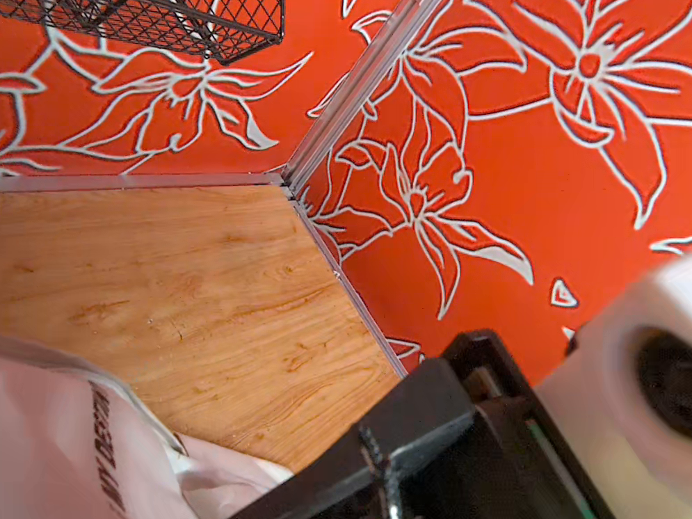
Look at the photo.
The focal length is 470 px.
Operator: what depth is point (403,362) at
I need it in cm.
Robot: About 81.5 centimeters
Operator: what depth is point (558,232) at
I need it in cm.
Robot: About 62.7 centimeters
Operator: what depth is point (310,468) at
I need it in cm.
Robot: About 11.4 centimeters
